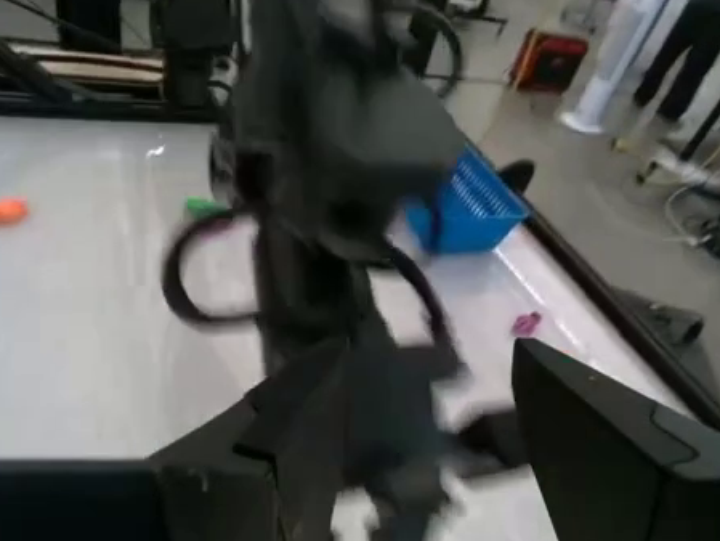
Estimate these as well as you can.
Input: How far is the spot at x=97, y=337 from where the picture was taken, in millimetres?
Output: Depth: 399 mm.
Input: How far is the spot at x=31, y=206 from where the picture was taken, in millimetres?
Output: Depth: 475 mm.
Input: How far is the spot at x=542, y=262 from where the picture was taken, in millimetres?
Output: Depth: 612 mm.
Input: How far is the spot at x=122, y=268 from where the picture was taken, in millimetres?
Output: Depth: 450 mm.
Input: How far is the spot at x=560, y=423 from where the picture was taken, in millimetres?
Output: Depth: 82 mm.
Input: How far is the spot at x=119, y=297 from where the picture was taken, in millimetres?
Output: Depth: 429 mm.
